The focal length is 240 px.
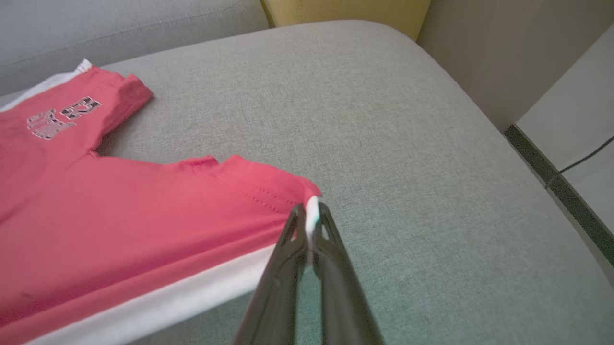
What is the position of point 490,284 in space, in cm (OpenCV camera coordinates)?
(13.6, 6.9, 17.1)

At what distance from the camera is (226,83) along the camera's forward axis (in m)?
0.26

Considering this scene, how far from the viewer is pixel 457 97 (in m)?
0.27

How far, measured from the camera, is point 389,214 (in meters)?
0.19

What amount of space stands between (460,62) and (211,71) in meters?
0.47

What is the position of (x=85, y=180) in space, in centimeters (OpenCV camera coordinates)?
(-18.0, -0.9, 18.5)

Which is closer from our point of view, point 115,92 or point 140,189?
point 140,189

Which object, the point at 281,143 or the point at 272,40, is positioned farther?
the point at 272,40

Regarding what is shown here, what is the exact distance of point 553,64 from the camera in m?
0.45

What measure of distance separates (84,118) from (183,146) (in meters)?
0.11

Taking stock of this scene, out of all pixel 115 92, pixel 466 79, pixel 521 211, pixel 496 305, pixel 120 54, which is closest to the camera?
pixel 496 305

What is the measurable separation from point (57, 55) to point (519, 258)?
690 mm

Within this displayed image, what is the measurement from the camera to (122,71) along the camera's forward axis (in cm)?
27.7

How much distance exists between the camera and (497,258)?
18.0 centimetres

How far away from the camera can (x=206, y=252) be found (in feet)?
0.49

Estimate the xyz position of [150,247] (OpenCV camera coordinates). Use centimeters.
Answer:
(-10.2, 3.6, 15.3)

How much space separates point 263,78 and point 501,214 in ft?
0.88

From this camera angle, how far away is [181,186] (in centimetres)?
18.4

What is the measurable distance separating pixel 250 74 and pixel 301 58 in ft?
0.22

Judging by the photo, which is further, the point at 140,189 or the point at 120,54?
the point at 120,54

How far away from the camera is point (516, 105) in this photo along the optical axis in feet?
1.79

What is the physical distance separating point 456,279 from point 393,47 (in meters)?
0.30

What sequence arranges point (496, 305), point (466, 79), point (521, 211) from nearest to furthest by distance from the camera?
point (496, 305), point (521, 211), point (466, 79)
